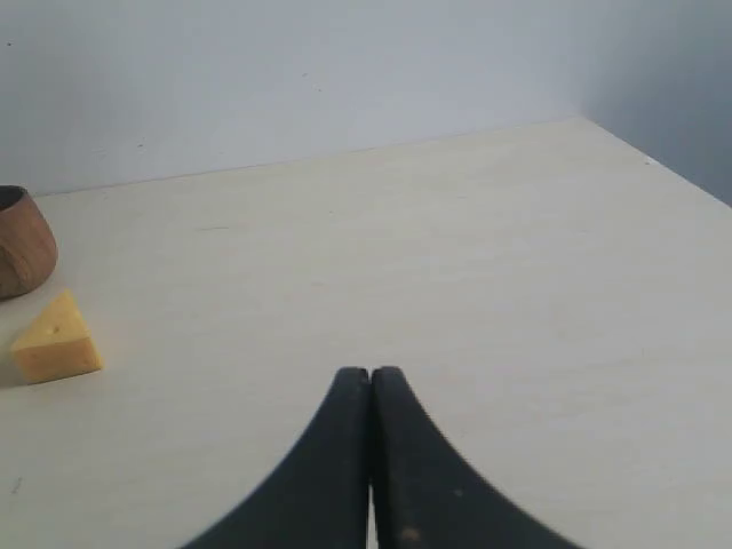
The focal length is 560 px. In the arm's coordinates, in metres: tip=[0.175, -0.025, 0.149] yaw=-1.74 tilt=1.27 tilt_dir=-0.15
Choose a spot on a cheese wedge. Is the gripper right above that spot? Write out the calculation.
Cheese wedge: at (55, 339)
Going straight down, the gripper lands: below the image
Gap right in the image ≈ -0.213 m
Gap up in the image ≈ 0.190 m
Image right, in the arm's axes = (cos(yaw), sin(yaw)) = (cos(-1.74), sin(-1.74)) = (-0.168, -0.986)
Image up, in the arm's axes = (-sin(yaw), cos(yaw)) = (0.986, -0.168)
Move = gap right × image right + gap up × image up = -0.213 × (-0.168, -0.986) + 0.190 × (0.986, -0.168) = (0.223, 0.178) m
Goal = tip + move = (0.175, -0.025) + (0.223, 0.178) = (0.398, 0.153) m
Distance to move = √(0.223² + 0.178²) = 0.285 m
Lined up (within 0.02 m)? 0.285 ≥ 0.02, so no
